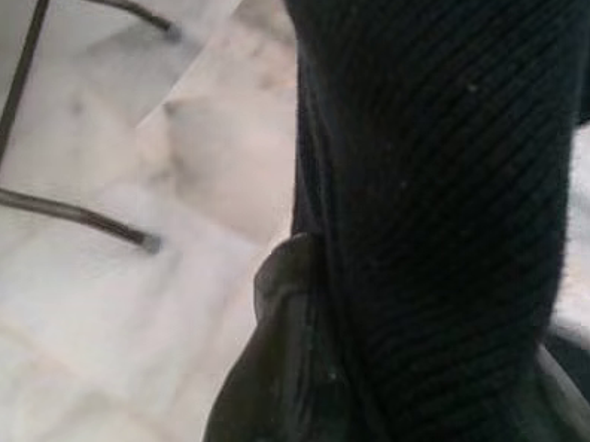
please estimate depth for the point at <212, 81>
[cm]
about 105.5 cm
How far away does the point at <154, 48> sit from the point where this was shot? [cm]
about 110.7 cm
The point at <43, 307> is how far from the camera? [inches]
about 33.6 in
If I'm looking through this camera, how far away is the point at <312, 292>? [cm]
about 6.9 cm
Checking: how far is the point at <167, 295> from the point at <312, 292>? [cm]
about 80.7 cm
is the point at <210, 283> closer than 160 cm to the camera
yes
